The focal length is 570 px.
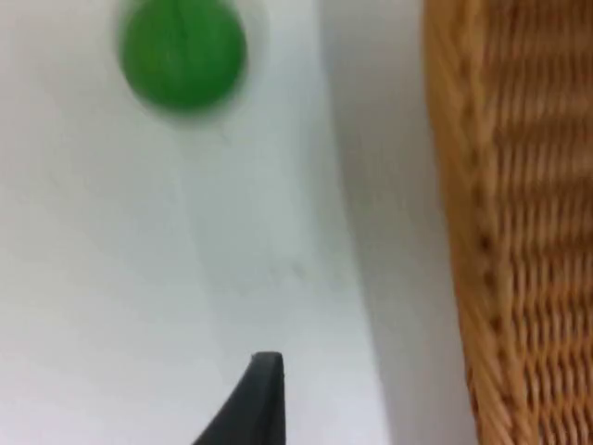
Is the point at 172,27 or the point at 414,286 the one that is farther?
the point at 414,286

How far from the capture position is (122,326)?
8.75 inches

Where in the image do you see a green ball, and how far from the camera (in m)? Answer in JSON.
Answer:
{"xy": [183, 55], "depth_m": 0.199}

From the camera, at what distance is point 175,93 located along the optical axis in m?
0.204

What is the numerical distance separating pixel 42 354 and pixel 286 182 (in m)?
0.115

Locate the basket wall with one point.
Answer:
(519,233)

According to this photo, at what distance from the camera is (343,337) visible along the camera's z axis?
0.785 ft

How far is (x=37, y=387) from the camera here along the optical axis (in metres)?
0.216

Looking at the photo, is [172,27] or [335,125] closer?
[172,27]

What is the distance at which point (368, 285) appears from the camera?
24.1 centimetres

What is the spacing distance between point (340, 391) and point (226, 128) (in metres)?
0.119

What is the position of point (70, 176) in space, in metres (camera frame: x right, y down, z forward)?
(-0.087, -0.021, 0.218)

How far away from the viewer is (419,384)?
0.245 m

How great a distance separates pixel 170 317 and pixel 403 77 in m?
0.139

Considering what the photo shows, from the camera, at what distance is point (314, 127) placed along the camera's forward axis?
237 mm

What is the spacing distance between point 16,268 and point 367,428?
6.04 inches

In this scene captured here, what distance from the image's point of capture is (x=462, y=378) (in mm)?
249

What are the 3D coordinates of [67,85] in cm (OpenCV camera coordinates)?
(-8.8, -5.6, 21.7)
